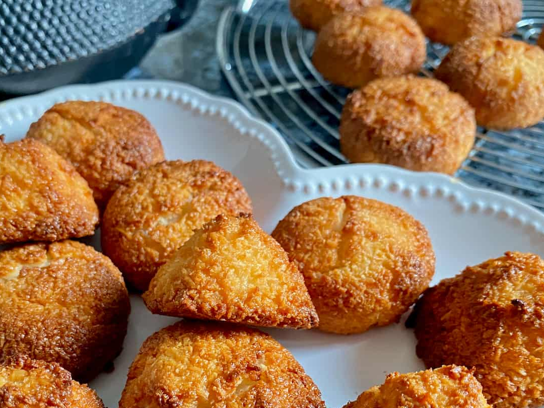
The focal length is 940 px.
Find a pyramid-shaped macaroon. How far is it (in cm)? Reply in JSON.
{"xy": [232, 278], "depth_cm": 25.0}
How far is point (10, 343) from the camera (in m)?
0.263
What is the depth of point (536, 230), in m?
0.298
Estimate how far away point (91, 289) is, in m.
0.275
